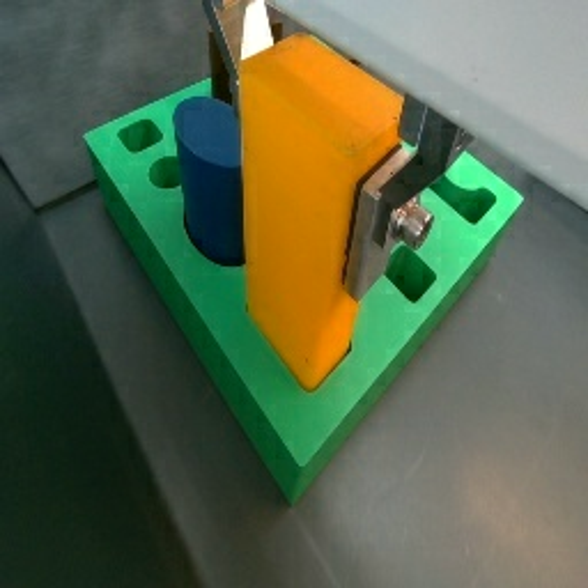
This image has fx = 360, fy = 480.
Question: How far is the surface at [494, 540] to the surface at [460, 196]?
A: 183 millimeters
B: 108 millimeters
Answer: A: 183 millimeters

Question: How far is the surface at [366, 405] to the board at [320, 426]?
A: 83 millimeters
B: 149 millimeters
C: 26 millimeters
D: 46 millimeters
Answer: D: 46 millimeters

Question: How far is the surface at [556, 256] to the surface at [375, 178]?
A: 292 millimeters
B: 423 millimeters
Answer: A: 292 millimeters

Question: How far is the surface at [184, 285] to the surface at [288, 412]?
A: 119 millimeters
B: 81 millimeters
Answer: B: 81 millimeters

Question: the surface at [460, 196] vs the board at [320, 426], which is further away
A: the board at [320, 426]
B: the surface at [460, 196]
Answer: B: the surface at [460, 196]

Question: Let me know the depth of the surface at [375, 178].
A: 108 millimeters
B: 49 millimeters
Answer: A: 108 millimeters

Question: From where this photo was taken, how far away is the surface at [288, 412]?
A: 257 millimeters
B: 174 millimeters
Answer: B: 174 millimeters

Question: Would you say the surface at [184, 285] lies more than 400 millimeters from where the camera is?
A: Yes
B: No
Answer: B: No

